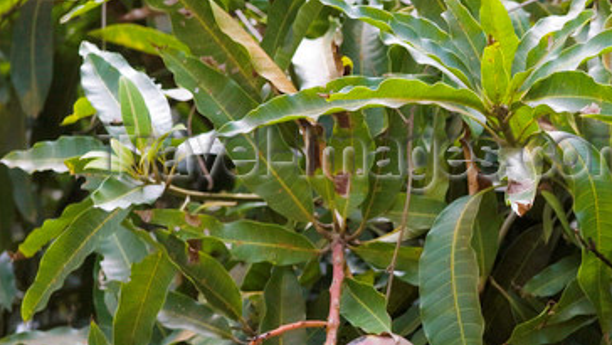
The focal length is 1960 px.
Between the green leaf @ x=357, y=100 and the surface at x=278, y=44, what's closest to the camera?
green leaf @ x=357, y=100
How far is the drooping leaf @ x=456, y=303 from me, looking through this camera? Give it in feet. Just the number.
5.3
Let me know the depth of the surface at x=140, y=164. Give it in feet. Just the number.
5.9
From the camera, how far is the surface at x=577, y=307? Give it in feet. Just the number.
5.5
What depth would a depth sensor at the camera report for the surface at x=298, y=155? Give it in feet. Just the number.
5.8
